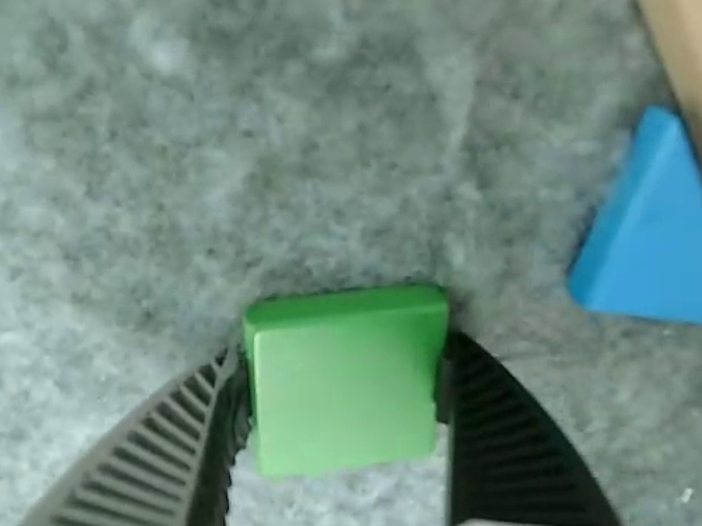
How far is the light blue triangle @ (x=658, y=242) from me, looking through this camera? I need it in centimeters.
approx. 11.5 cm
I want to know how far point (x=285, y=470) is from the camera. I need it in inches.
approx. 4.9 in
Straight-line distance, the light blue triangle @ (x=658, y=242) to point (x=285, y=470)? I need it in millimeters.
approx. 81 mm
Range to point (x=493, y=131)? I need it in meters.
approx. 0.108 m
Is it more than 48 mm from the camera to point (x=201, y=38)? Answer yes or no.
yes
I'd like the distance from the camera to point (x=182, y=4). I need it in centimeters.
approx. 8.8 cm
